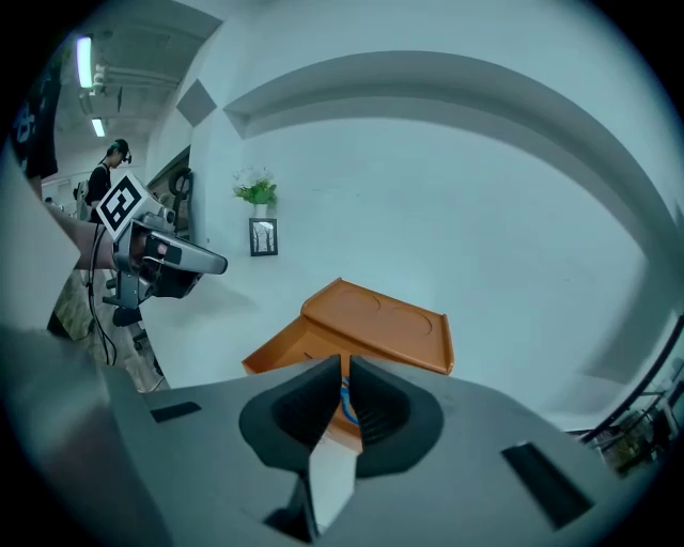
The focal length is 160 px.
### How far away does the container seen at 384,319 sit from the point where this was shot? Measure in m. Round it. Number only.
0.30

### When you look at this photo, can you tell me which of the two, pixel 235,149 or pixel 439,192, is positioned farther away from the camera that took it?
pixel 235,149

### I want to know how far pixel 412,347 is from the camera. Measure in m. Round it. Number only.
0.24

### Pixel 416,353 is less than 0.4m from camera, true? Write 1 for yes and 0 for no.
1

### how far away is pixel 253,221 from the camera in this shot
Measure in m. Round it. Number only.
0.68

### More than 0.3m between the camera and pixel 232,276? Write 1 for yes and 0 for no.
1

